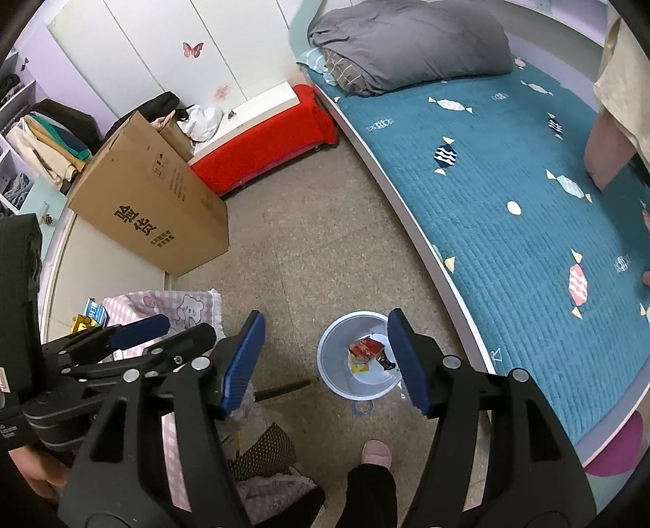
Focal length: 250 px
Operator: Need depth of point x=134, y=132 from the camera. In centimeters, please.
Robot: 72.8 centimeters
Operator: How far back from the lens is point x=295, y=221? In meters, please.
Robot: 1.227 meters
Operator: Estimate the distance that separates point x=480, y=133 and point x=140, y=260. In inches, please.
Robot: 65.0 inches
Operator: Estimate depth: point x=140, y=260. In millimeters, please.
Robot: 1106 millimeters
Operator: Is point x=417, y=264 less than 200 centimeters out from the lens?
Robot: yep
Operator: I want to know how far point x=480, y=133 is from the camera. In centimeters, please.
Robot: 62.2 centimeters
